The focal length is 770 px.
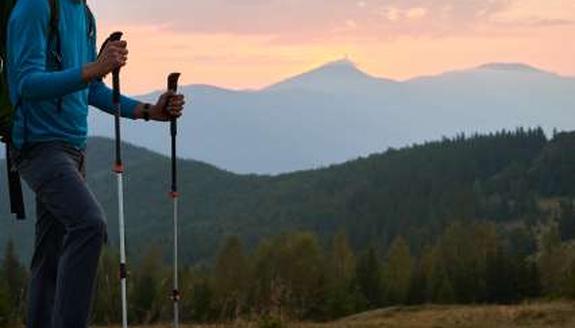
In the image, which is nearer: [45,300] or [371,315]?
[45,300]

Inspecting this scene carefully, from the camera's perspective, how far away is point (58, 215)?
5979 millimetres

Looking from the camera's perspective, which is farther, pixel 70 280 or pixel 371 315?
pixel 371 315

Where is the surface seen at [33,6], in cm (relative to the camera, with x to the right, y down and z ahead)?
(-194, -120, 575)

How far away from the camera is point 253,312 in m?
10.8

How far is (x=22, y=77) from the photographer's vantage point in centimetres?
565

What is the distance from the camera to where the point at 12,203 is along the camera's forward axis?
664 centimetres

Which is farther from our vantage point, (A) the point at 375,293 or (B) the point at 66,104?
(A) the point at 375,293

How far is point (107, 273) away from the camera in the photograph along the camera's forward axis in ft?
24.2

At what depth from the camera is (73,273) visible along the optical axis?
603 centimetres

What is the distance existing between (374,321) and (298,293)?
51.4 m

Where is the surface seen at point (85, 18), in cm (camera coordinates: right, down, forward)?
(-173, -125, 650)

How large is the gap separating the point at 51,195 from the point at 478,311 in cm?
2979

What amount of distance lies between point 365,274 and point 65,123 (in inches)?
3004

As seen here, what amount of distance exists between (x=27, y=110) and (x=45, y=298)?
1714mm

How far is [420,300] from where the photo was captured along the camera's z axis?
3209 inches

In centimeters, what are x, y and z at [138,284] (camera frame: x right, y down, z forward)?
(-1375, 1106, 7096)

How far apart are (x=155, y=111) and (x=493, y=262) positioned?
77321 mm

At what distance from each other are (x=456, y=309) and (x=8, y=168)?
119ft

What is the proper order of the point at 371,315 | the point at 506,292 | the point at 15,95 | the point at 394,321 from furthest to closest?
1. the point at 506,292
2. the point at 371,315
3. the point at 394,321
4. the point at 15,95

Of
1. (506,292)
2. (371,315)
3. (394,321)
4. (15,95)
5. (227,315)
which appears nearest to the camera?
(15,95)

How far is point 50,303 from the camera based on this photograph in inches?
262

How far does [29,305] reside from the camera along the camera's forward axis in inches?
258
